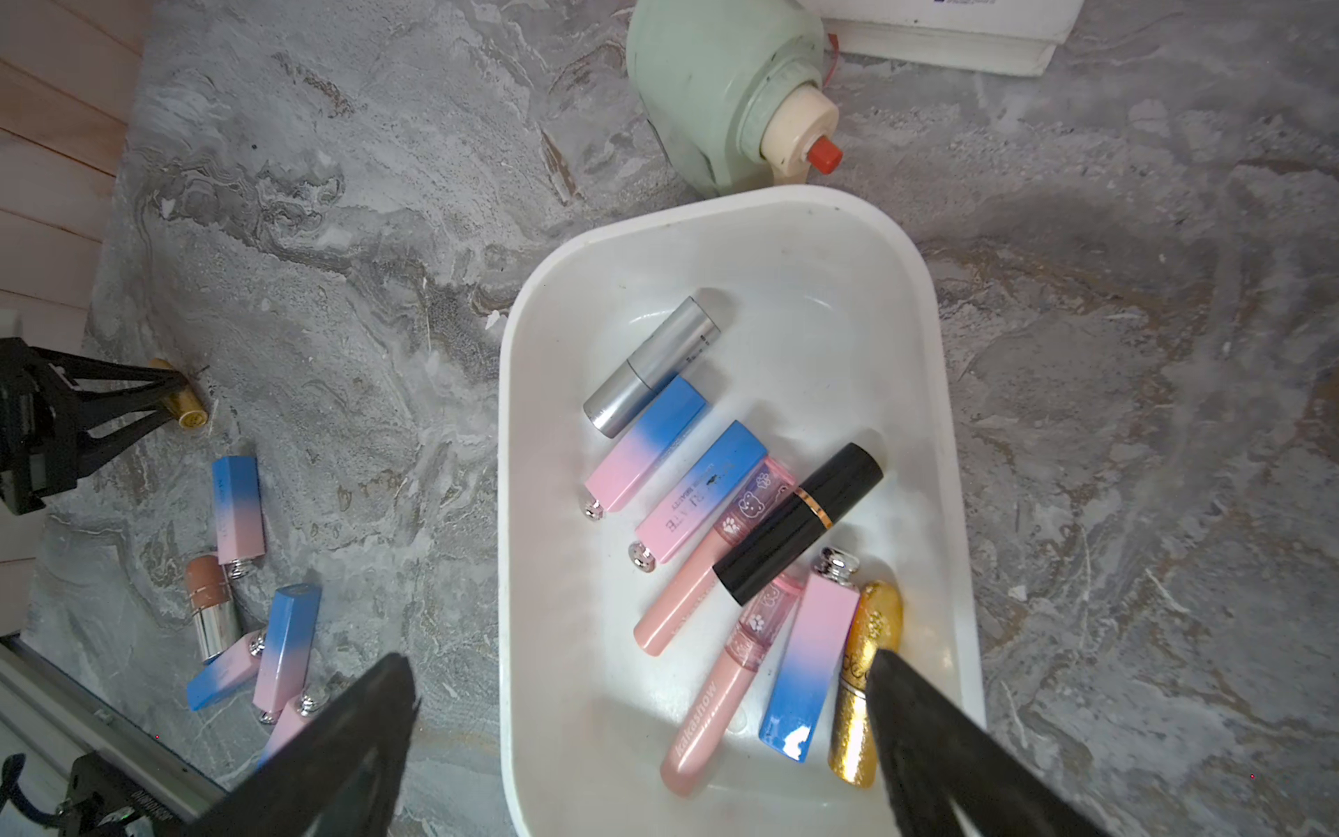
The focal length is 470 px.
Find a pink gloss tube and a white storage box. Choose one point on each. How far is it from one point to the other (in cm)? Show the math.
Pink gloss tube: pixel (764, 617), depth ≈ 20.8 cm
White storage box: pixel (802, 268), depth ≈ 20.7 cm
Offset in the image plane ≈ 14.5 cm
Depth offset = 20.8 - 20.7 = 0.1 cm
Straight-line distance = √(offset in the image plane² + depth offset²) = √(14.5² + 0.1²) = 14.5 cm
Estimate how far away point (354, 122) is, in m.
0.354
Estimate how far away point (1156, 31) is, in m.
0.191
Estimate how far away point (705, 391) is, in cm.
24.1
